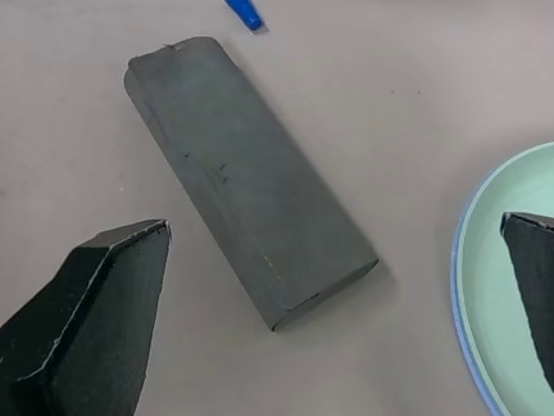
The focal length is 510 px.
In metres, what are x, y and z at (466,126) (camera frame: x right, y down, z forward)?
(0.113, -0.049, 0.299)

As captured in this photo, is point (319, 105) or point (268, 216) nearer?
point (268, 216)

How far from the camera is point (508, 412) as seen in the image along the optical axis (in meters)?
0.219

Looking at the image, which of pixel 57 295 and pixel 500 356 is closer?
pixel 57 295

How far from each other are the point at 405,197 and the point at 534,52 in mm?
156

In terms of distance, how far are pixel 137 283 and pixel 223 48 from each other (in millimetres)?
239

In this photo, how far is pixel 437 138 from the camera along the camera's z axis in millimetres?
293

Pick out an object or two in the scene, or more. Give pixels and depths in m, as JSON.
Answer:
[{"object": "light blue plate", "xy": [472, 340], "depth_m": 0.221}]

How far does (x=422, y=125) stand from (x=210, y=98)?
12.6cm

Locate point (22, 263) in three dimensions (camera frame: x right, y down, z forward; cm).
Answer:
(-11.9, 2.6, 23.6)

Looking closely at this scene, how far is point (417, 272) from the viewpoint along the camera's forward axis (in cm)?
25.1

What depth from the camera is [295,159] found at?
24.7cm

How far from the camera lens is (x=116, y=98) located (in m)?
0.282

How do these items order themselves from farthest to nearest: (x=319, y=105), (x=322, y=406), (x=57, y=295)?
(x=319, y=105) → (x=322, y=406) → (x=57, y=295)

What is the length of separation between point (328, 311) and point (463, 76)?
0.589 feet

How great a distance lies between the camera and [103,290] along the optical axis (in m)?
0.073

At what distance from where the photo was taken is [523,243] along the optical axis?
9.7cm

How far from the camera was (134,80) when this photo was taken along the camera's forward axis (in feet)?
0.843
